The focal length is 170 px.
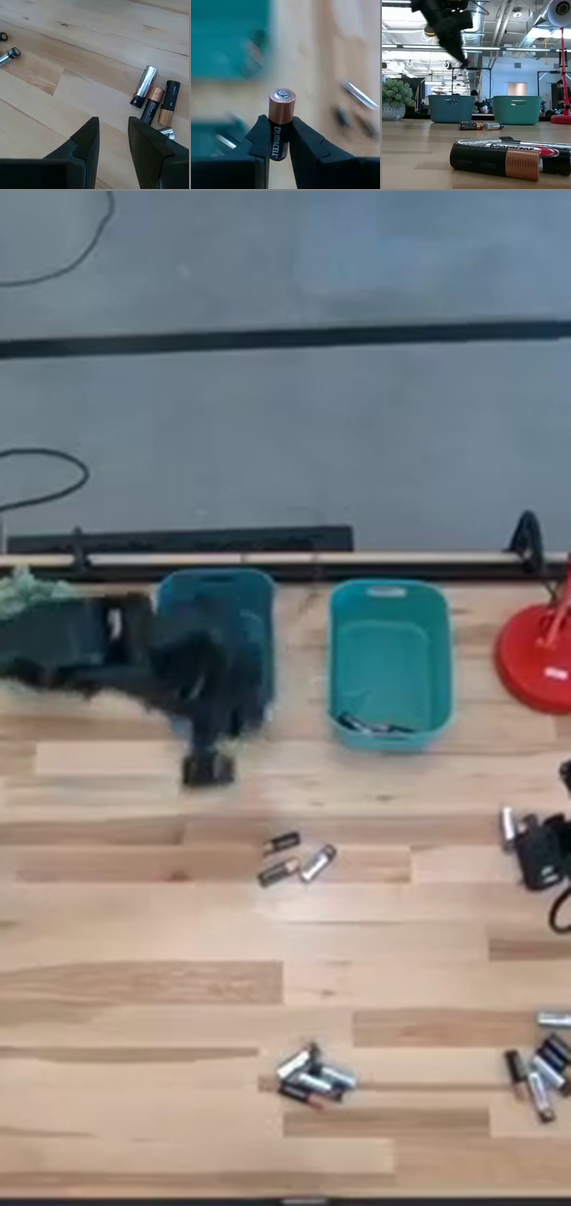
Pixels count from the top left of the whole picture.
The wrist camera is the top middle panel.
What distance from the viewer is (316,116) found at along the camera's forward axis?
27.0 cm

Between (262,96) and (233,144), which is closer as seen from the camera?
(233,144)

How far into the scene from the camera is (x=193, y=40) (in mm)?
300

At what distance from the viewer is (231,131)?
248mm

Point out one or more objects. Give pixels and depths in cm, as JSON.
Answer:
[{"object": "copper-topped black battery", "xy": [279, 123], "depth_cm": 9.2}]

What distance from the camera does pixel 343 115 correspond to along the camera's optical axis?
0.270m

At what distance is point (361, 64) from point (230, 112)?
0.229 metres

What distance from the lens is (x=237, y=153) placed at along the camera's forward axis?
0.193ft

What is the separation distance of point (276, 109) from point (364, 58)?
10.03 inches

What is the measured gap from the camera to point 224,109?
0.270 m

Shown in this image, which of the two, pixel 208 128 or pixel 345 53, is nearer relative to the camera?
pixel 208 128

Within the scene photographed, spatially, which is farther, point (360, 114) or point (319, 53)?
point (319, 53)

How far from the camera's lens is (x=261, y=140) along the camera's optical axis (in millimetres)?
71

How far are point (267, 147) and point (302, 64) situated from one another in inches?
9.36

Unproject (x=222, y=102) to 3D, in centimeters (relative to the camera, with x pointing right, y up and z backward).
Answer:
(-10.5, -1.3, -27.4)

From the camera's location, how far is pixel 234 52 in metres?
0.295

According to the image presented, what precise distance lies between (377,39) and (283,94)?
0.280 meters

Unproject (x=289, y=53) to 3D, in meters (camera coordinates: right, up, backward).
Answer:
(0.006, 0.070, -0.298)
